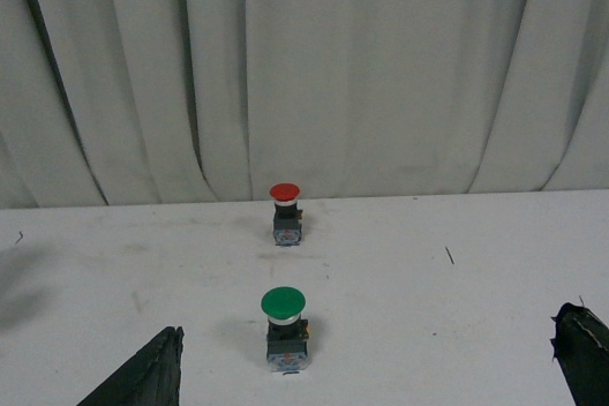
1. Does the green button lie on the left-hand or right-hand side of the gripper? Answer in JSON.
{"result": "left"}
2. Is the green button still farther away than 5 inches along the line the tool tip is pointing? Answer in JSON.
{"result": true}
